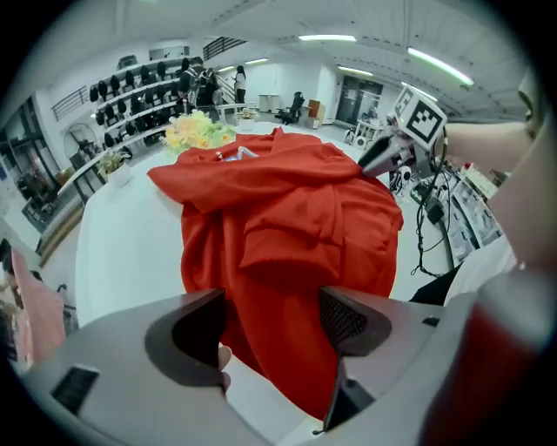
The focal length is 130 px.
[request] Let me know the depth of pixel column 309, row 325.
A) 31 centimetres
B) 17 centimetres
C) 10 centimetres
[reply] C
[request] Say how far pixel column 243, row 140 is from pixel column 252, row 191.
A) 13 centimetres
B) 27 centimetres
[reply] B
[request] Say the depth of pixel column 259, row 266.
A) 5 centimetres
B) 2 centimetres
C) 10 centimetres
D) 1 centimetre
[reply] C
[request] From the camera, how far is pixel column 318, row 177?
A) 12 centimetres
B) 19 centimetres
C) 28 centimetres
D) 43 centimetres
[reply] B
